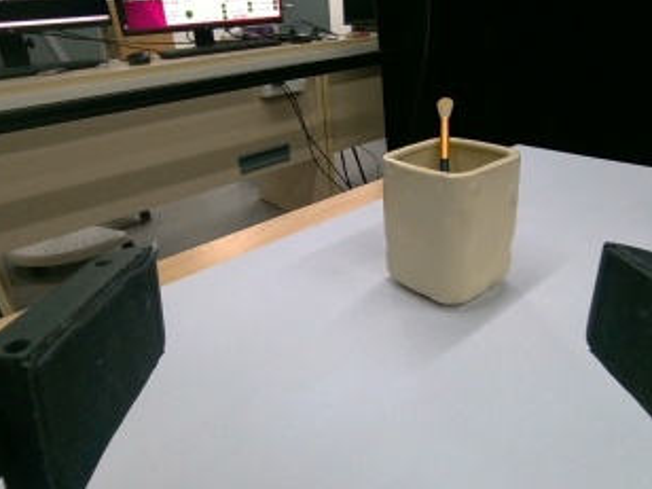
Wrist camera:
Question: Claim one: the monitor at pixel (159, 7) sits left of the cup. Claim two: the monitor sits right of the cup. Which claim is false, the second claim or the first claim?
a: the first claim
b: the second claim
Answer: b

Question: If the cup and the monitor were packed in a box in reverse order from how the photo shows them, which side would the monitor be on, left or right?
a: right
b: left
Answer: a

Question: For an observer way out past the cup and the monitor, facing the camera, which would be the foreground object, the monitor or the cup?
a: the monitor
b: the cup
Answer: a

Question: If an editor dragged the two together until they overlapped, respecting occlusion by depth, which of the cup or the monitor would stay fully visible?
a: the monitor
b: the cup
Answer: b

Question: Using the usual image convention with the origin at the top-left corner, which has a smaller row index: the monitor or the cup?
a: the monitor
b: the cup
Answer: a

